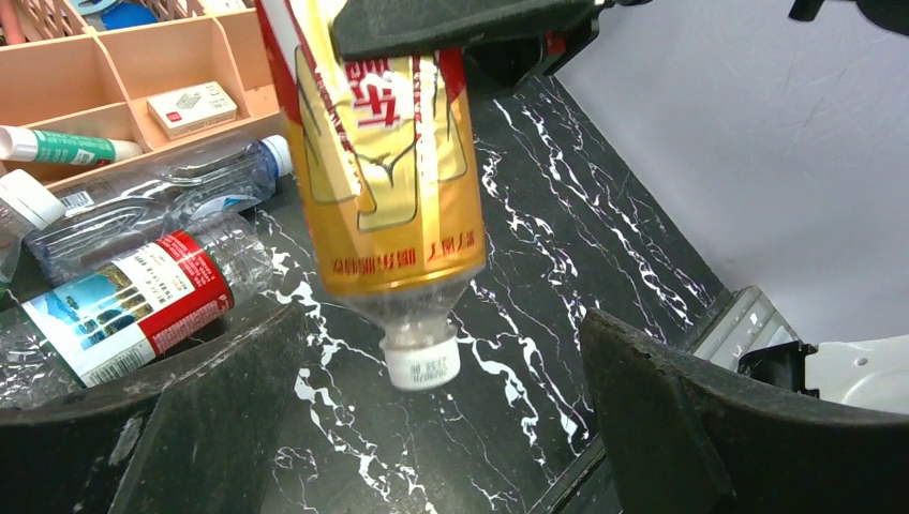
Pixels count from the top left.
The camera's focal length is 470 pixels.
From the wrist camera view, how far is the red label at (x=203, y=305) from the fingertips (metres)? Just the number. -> 0.198
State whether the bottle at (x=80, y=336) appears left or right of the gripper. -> left
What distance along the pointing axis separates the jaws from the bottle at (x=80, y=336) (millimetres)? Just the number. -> 40
